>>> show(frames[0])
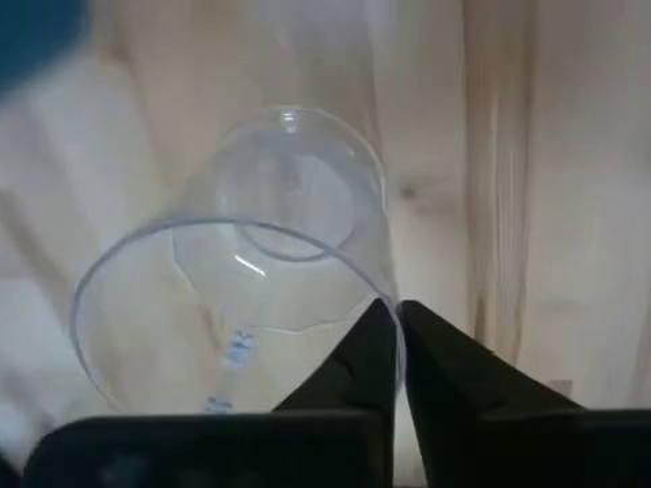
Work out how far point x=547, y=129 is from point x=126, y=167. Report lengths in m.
0.170m
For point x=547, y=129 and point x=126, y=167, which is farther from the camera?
Point x=126, y=167
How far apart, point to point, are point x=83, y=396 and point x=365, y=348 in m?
0.263m
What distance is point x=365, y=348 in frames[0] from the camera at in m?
0.077m
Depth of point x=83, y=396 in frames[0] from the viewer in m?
0.278m
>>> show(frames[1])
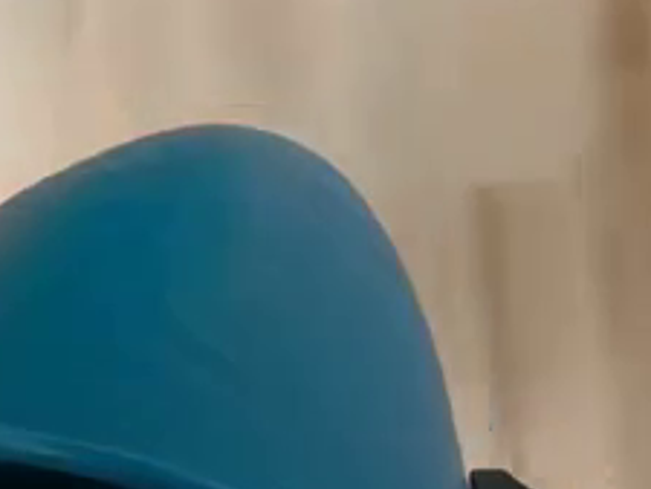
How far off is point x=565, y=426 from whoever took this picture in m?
0.337m
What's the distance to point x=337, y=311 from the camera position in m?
0.100m
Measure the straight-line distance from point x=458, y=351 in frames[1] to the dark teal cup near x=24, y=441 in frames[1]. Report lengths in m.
0.289m
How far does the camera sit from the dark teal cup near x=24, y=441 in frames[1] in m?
0.063m
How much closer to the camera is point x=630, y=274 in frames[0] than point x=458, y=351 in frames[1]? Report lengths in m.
0.161m
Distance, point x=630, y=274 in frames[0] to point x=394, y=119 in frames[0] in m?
0.123m
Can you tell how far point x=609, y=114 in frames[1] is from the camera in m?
0.336m
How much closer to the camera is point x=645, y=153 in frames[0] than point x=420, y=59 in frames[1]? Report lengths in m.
0.190m
